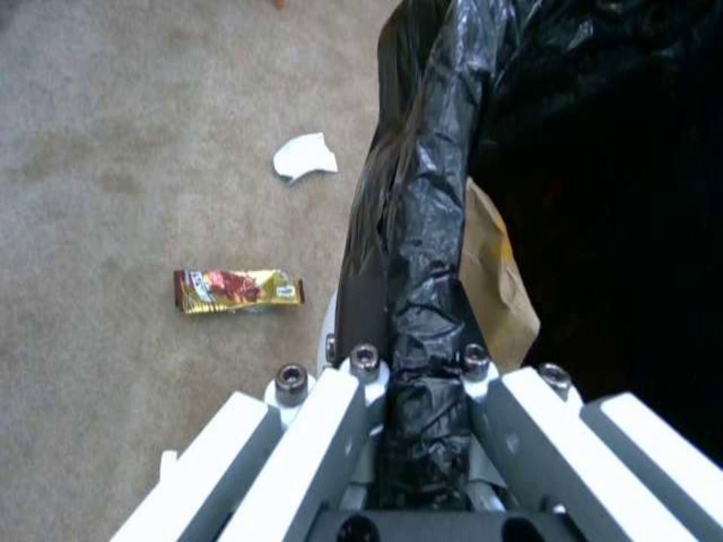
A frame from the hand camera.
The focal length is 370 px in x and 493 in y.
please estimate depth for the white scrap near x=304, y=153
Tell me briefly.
Its depth is about 77 cm.

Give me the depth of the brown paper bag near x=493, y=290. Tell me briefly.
About 20 cm from the camera.

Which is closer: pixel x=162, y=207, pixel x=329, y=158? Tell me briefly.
The nearer one is pixel x=162, y=207.

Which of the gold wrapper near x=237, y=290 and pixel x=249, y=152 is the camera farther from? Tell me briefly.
Pixel x=249, y=152 sits farther back.

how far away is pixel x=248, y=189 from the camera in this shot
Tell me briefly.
It's 69 cm away.

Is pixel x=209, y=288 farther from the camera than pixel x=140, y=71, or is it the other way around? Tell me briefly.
Pixel x=140, y=71 lies farther out.

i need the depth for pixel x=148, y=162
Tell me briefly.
It's about 63 cm away.

